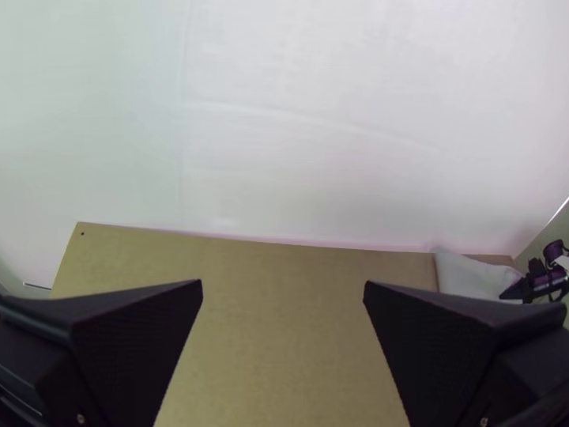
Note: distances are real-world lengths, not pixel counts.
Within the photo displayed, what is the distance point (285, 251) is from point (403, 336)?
424 millimetres

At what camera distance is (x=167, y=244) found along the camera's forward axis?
0.44m

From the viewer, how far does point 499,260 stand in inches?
25.95

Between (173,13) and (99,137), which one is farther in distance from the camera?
(99,137)

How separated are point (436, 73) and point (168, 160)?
1.318 feet

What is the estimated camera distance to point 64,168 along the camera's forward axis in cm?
33.1

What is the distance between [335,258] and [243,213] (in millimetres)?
195

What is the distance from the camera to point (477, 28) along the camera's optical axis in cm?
24.1

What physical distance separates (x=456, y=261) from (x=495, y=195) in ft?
0.65

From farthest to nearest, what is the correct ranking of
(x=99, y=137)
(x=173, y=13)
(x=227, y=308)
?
(x=227, y=308)
(x=99, y=137)
(x=173, y=13)

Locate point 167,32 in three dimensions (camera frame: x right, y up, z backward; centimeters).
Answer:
(-12.8, 20.1, -23.3)

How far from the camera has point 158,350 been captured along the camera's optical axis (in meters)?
0.07

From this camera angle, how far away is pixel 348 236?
0.54 m

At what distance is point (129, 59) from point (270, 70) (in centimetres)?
17.2

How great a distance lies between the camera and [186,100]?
0.30 meters

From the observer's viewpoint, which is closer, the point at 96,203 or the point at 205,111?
the point at 205,111

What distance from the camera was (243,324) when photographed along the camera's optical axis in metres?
0.38

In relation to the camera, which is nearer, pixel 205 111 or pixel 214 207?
pixel 205 111

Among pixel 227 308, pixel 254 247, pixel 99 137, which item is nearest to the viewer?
pixel 99 137

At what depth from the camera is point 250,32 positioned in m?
0.25

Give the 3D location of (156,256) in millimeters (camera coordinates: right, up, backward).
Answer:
(-214, -72, -420)

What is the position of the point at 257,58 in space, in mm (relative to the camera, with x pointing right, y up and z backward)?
(-31, 178, -277)

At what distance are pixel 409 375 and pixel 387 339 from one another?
1.8cm
